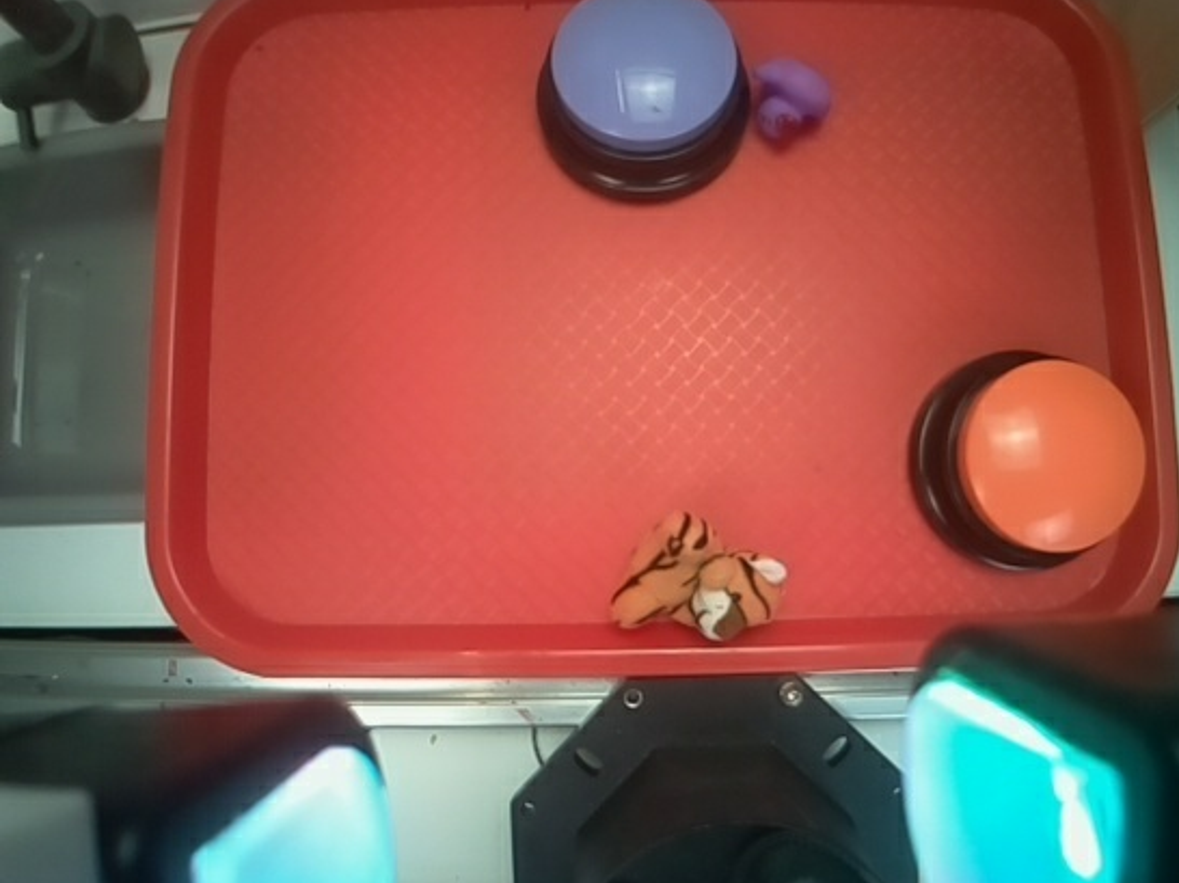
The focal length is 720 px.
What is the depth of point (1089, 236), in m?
0.302
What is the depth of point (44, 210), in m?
0.291
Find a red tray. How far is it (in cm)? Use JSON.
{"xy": [432, 389], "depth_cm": 28.7}
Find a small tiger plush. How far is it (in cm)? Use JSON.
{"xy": [696, 579], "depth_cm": 26.5}
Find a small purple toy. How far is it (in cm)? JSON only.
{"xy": [793, 102], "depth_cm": 27.7}
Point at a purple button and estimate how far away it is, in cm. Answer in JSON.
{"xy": [640, 78], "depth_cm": 26.6}
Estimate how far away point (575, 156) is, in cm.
28.4
